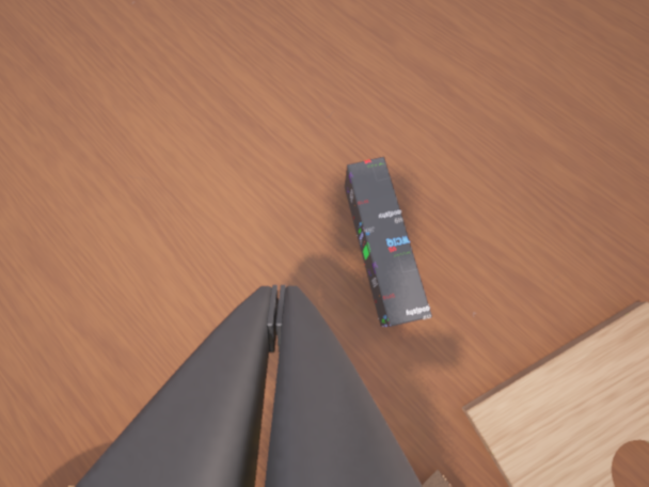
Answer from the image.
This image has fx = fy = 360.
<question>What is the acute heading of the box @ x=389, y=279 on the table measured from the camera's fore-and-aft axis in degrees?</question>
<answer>10</answer>
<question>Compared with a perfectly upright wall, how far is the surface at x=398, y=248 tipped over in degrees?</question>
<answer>90</answer>
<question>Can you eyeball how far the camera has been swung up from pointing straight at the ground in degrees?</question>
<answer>13</answer>
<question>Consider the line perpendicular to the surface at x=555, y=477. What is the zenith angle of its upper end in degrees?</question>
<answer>0</answer>
